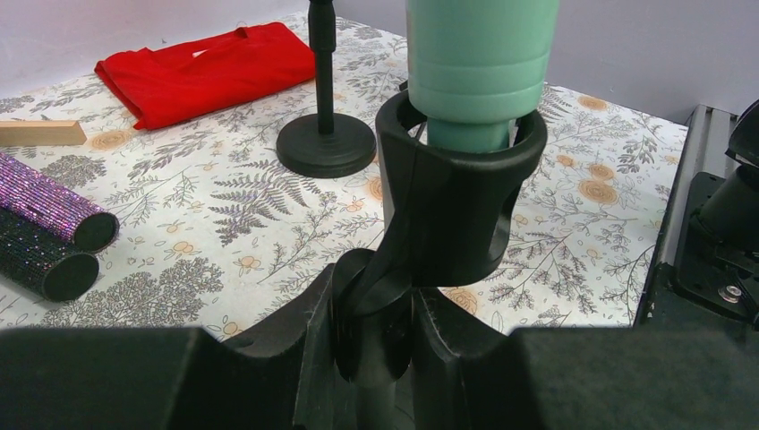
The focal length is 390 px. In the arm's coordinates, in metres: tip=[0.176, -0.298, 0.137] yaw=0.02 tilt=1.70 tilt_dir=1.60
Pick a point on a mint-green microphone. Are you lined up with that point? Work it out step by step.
Mint-green microphone: at (478, 40)
Going straight down, the gripper lands at: (375, 267)
Offset right in the picture ≈ 0.016 m
Offset up in the picture ≈ -0.018 m (measured parallel to the ground, though from here the point appears above the landing spot)
Picture right, in the arm's axes = (cos(yaw), sin(yaw)) = (cos(0.02), sin(0.02)) = (1.000, 0.020)
Picture up, in the arm's axes = (-sin(yaw), cos(yaw)) = (-0.020, 1.000)
Move = offset right × picture right + offset up × picture up = 0.016 × (1.000, 0.020) + (-0.018) × (-0.020, 1.000) = (0.016, -0.018) m
Target = tip + move = (0.176, -0.298) + (0.016, -0.018) = (0.192, -0.316) m
Distance to move = √(0.016² + (-0.018)²) = 0.024 m
Lined up (within 0.02 m)? 0.024 ≥ 0.02, so no
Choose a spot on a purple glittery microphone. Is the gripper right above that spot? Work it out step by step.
Purple glittery microphone: at (43, 202)
Going straight down, the gripper lands at: (375, 267)
Offset right in the picture ≈ -0.257 m
Offset up in the picture ≈ 0.130 m
Picture right, in the arm's axes = (cos(yaw), sin(yaw)) = (cos(0.02), sin(0.02)) = (1.000, 0.020)
Picture up, in the arm's axes = (-sin(yaw), cos(yaw)) = (-0.020, 1.000)
Move = offset right × picture right + offset up × picture up = -0.257 × (1.000, 0.020) + 0.130 × (-0.020, 1.000) = (-0.260, 0.125) m
Target = tip + move = (0.176, -0.298) + (-0.260, 0.125) = (-0.084, -0.173) m
Distance to move = √((-0.260)² + 0.125²) = 0.288 m
Lined up (within 0.02 m)? 0.288 ≥ 0.02, so no
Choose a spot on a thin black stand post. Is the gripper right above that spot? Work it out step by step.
Thin black stand post: at (325, 142)
Going straight down, the gripper lands at: (375, 267)
Offset right in the picture ≈ -0.051 m
Offset up in the picture ≈ 0.258 m
Picture right, in the arm's axes = (cos(yaw), sin(yaw)) = (cos(0.02), sin(0.02)) = (1.000, 0.020)
Picture up, in the arm's axes = (-sin(yaw), cos(yaw)) = (-0.020, 1.000)
Move = offset right × picture right + offset up × picture up = -0.051 × (1.000, 0.020) + 0.258 × (-0.020, 1.000) = (-0.056, 0.257) m
Target = tip + move = (0.176, -0.298) + (-0.056, 0.257) = (0.120, -0.041) m
Distance to move = √((-0.056)² + 0.257²) = 0.263 m
Lined up (within 0.02 m)? 0.263 ≥ 0.02, so no
